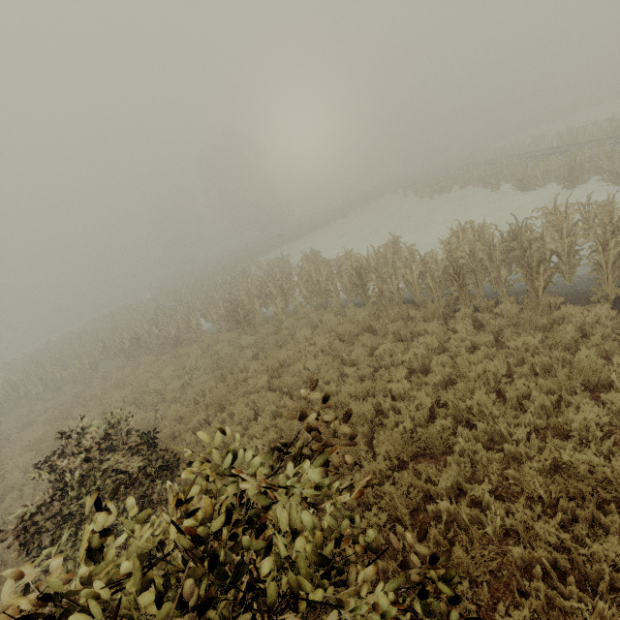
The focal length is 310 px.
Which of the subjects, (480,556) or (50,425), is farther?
(50,425)

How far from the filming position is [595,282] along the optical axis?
7.53m

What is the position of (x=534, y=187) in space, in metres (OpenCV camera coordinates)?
(13.32, -7.28, 18.41)

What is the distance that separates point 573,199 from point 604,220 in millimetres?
10772

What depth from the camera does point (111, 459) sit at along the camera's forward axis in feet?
19.6

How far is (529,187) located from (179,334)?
2217 cm

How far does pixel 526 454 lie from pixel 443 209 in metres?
23.9

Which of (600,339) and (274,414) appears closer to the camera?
(600,339)

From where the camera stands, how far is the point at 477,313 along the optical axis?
855cm

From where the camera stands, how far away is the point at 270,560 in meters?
2.01

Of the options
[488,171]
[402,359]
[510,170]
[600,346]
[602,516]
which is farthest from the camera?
[488,171]

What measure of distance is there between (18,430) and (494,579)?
20.0 metres

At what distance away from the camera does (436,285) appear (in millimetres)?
10023

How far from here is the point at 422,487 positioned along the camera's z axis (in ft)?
16.2

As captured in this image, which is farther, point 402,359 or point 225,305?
point 225,305

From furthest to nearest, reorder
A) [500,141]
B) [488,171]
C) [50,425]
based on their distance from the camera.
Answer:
[500,141] → [488,171] → [50,425]

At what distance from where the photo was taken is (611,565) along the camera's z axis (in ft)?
11.4

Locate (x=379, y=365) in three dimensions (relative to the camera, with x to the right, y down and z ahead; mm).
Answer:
(1903, 1530, 8516)

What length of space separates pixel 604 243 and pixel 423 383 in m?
5.38

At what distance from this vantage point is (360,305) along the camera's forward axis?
13.1 metres

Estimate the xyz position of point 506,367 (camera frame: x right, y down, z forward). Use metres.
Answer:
(3.93, 1.16, 6.21)
